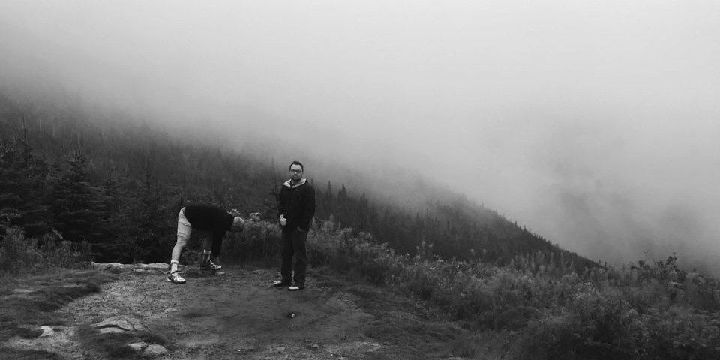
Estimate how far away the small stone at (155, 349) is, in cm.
614.8
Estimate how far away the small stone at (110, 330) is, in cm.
662.1
